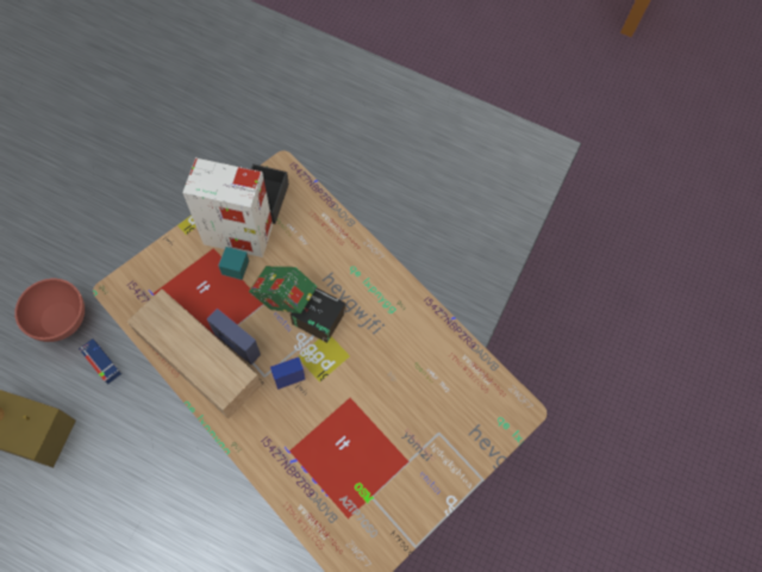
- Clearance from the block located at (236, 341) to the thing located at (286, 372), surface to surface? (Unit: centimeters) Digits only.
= 3.7
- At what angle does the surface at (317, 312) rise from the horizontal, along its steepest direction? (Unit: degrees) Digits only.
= 0
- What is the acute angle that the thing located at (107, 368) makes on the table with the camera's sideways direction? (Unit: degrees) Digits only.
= 48
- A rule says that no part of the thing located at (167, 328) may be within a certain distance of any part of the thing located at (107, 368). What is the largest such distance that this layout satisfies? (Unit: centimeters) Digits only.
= 5.1
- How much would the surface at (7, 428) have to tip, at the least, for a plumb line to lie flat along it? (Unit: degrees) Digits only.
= 90
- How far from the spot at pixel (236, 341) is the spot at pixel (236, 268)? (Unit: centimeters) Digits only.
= 13.2
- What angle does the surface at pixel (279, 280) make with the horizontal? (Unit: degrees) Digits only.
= 45
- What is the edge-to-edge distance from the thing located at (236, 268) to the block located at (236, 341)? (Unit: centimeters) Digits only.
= 7.6
